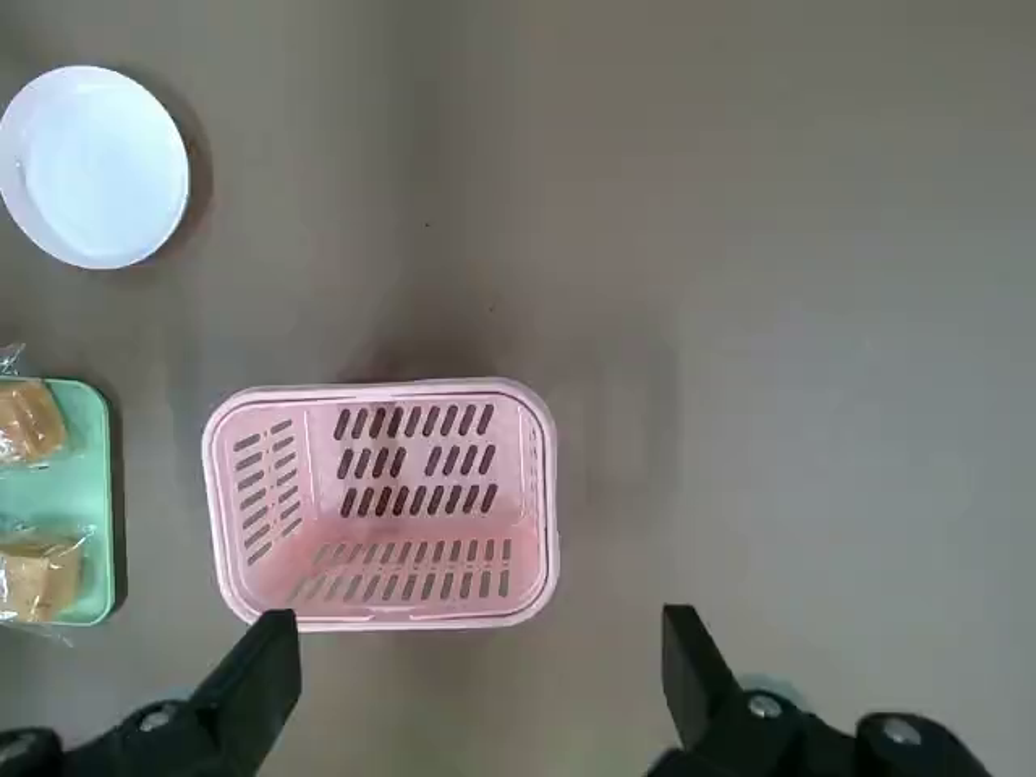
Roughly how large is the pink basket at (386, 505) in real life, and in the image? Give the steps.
Real span ≈ 27.3 cm
Opposite edges: (211, 511), (554, 501)
Span in pixels = √((554 - 211)² + (511 - 501)²) = 343 px
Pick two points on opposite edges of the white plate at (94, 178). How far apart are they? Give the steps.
Real span ≈ 18.4 cm
Opposite edges: (94, 67), (94, 267)
Span in pixels = 267 - 67 = 200 px
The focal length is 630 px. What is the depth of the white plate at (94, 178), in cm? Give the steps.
Distance = focal length · real span / span in pixels = 630 · 18.4 / 200 = 58.0 cm
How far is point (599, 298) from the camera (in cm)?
60.7
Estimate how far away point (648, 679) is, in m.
0.663
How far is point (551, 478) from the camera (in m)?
0.485
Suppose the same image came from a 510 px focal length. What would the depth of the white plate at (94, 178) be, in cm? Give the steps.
Distance = focal length · real span / span in pixels = 510 · 18.4 / 200 = 46.9 cm
